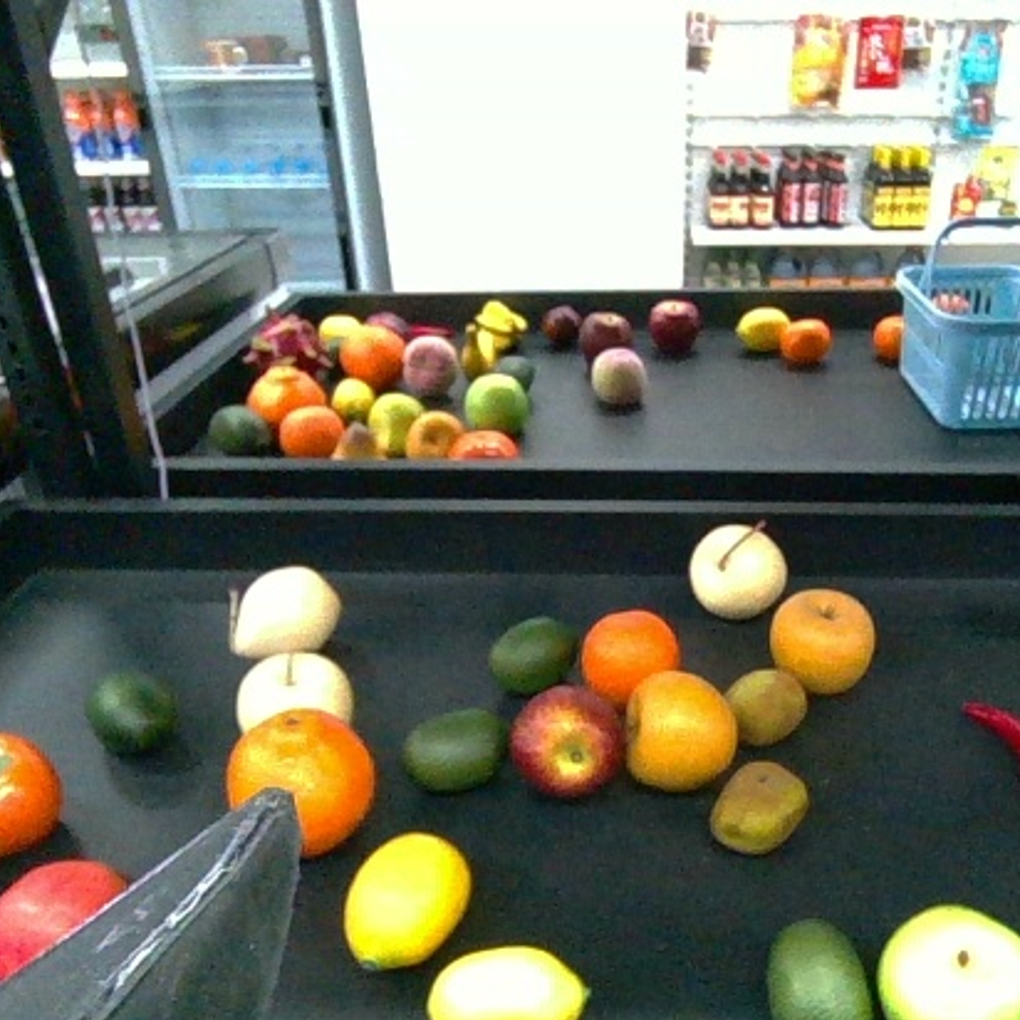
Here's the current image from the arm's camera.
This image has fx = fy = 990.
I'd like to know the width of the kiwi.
6 cm
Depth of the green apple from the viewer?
52 cm
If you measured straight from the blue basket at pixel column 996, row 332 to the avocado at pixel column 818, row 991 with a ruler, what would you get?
99 cm
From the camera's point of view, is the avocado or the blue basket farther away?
the blue basket
